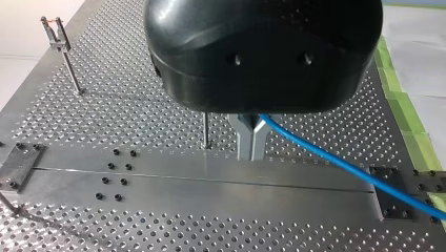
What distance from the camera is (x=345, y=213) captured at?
507 mm

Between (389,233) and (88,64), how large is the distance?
0.700m

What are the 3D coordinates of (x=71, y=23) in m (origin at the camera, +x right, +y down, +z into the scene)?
(-0.414, -0.302, 0.861)

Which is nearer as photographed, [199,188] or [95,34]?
[199,188]

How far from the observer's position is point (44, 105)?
2.130 feet

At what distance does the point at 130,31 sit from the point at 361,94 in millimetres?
595

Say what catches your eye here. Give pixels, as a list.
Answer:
- blue cable (327, 155)

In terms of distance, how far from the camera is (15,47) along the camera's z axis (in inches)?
32.08

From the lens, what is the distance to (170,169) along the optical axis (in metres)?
0.555

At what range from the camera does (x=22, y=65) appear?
30.11 inches

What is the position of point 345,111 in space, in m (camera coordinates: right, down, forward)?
(0.246, -0.050, 0.661)

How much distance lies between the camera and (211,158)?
1.879 feet

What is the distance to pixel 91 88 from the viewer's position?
0.688 m

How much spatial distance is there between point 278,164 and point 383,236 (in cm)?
19.5

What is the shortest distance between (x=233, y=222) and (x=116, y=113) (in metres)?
0.327

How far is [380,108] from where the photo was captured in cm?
67.0

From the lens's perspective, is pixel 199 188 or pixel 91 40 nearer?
pixel 199 188

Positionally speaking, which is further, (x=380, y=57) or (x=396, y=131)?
(x=380, y=57)
